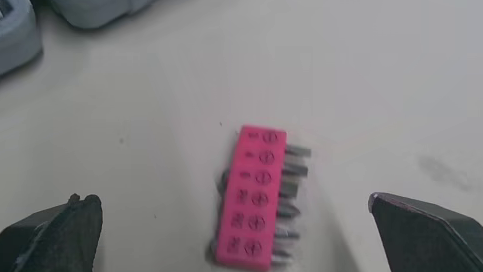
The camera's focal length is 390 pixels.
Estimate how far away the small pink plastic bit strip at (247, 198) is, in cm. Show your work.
Actual size: about 2.1 cm
Edge pixels: (224, 195), (291, 204)
Size in the image = sqrt((291 - 224)^2 + (204 - 195)^2) = 68 px
Distance from the camera = focal length * actual size / size in the image = 390 * 2.1 / 68 = 12.0 cm
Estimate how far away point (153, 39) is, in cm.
16.4
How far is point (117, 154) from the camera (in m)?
0.134
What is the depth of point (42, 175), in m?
0.132
